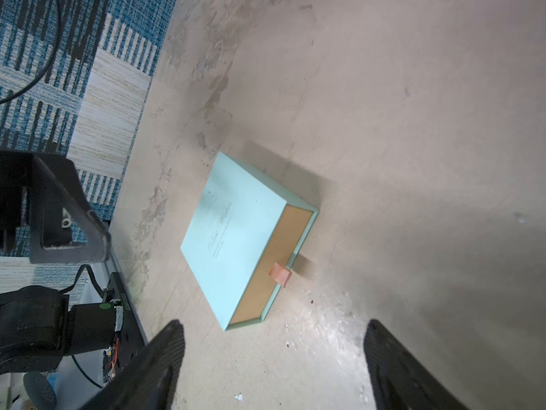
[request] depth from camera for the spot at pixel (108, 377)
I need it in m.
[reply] 0.336 m.
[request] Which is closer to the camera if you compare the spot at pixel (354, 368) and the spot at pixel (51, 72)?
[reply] The spot at pixel (354, 368).
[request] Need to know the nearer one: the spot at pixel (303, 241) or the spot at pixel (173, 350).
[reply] The spot at pixel (173, 350).
